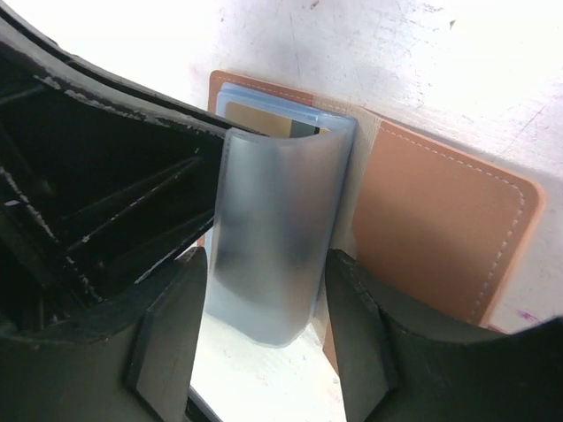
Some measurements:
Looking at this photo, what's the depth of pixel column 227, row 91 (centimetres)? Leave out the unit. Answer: 16.9
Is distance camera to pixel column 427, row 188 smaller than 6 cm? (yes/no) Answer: No
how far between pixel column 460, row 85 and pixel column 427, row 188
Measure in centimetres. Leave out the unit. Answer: 3.9
